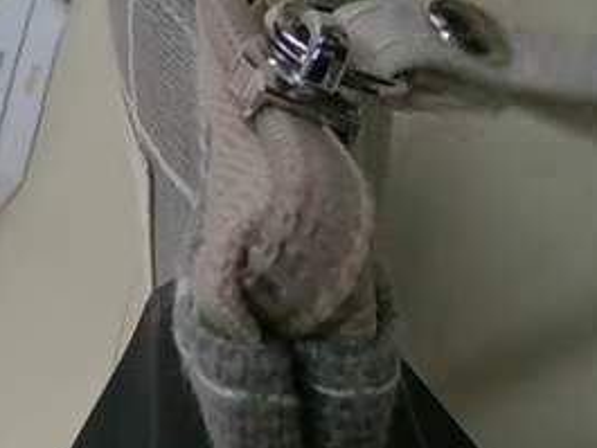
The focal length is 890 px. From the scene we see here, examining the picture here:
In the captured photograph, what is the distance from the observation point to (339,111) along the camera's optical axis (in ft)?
0.231

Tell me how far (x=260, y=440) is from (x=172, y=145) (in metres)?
0.082

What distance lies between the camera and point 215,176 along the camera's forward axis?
67 millimetres

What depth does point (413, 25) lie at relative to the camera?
0.237 ft

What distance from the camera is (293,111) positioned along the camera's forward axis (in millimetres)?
69

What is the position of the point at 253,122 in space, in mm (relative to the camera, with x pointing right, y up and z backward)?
(-4, 8, -69)

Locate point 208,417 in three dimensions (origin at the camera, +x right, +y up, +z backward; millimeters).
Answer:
(-6, -14, -62)

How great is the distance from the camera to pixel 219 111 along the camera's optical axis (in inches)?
2.88

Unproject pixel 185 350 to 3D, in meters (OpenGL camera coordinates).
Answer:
(-0.008, -0.009, -0.062)

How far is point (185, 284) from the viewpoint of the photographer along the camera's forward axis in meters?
0.064

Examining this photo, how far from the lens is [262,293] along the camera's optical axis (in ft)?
0.196

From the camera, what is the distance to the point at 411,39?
7.2 cm

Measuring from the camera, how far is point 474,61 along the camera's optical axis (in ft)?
0.240
